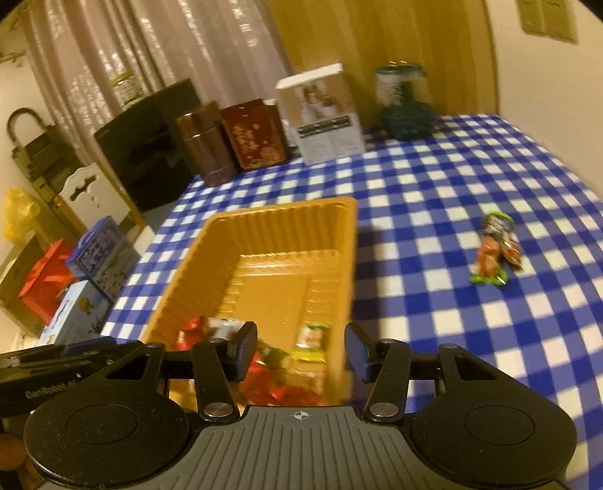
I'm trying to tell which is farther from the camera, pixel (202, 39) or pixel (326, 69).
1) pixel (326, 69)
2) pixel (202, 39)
2
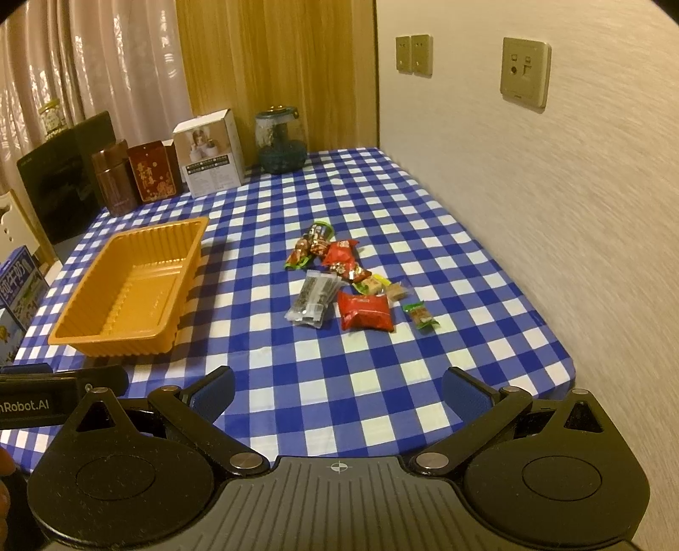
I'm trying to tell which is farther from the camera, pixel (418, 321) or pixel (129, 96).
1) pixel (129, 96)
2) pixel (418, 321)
1
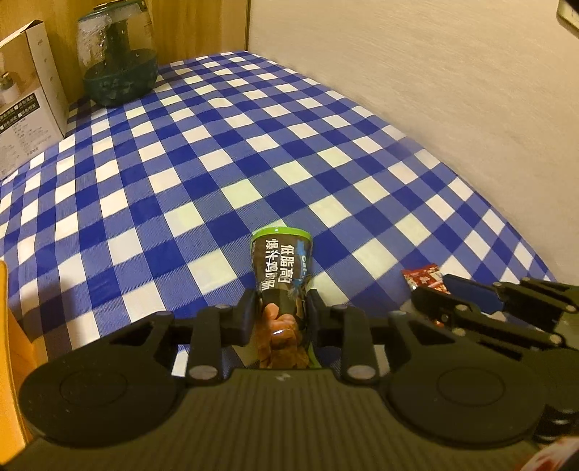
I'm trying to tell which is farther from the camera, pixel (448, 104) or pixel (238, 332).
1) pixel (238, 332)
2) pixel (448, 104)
2
